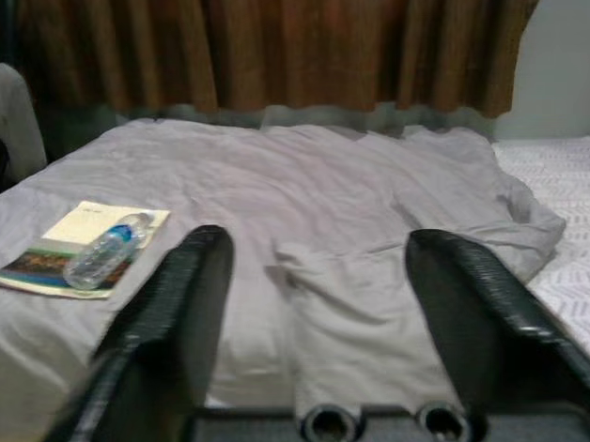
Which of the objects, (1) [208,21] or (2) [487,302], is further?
(1) [208,21]

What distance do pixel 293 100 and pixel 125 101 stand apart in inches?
22.29

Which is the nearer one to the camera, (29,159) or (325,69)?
(29,159)

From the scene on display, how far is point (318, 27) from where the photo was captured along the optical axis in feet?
3.77

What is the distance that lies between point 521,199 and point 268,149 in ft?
2.21

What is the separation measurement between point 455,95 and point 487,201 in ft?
1.56

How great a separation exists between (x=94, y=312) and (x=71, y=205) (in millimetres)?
376

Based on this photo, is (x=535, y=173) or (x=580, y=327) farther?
(x=535, y=173)

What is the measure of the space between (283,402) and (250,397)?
45 mm

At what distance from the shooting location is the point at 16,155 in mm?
986

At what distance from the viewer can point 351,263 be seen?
0.58 meters

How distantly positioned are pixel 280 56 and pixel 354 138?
0.35 metres

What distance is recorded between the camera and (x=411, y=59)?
109.6 cm

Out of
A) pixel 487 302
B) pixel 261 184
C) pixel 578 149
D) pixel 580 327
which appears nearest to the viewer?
pixel 487 302

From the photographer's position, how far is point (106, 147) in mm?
1145

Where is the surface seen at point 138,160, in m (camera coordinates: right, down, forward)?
(-0.428, -0.167, 1.046)

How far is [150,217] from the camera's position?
30.31 inches

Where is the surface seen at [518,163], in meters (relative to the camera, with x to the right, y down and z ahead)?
(0.625, -0.161, 1.066)

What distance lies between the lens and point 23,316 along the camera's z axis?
52.8cm

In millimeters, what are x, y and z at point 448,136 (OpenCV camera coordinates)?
(473, -261, 1173)

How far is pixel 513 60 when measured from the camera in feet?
3.55

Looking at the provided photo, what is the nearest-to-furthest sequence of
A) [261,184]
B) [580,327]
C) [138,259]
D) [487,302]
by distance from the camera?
1. [487,302]
2. [580,327]
3. [138,259]
4. [261,184]

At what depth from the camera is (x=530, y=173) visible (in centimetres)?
100.2
